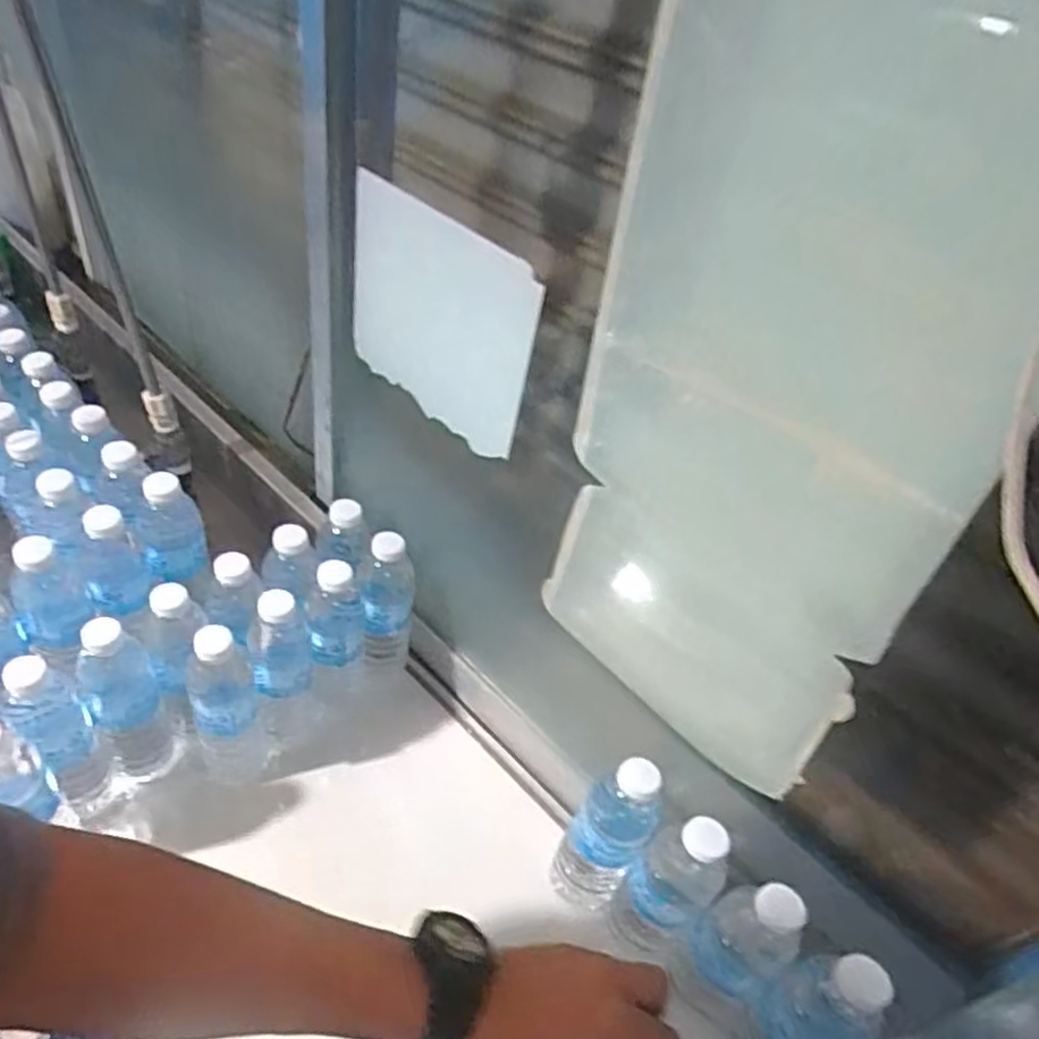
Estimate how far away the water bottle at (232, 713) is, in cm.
70.5
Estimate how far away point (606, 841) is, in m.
0.623
